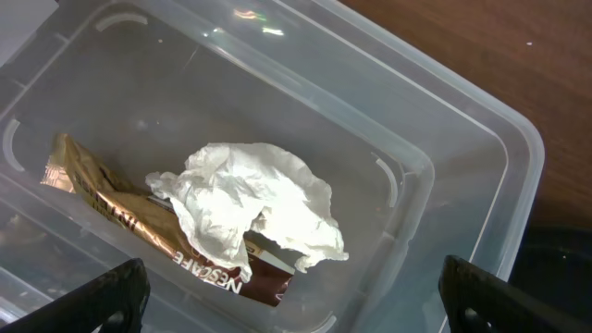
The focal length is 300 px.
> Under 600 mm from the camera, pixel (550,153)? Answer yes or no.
yes
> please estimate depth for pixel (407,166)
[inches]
9.5 in
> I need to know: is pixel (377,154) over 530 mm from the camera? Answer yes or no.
no
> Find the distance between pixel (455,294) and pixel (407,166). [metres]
0.165 m
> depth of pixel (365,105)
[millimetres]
223 mm
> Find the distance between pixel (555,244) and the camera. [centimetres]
24.3 cm
